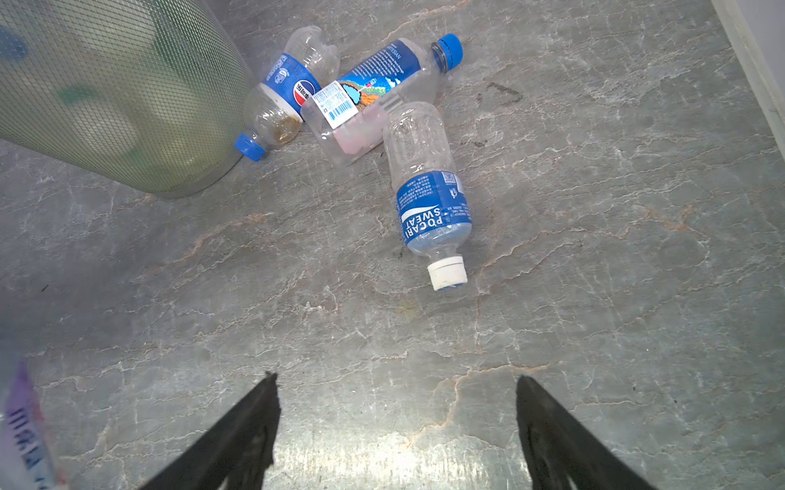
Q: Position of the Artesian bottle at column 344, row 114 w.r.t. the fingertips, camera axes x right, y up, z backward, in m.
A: (-0.048, 0.158, -0.167)
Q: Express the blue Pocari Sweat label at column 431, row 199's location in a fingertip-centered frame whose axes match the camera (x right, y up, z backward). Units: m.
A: (0.030, 0.078, -0.133)
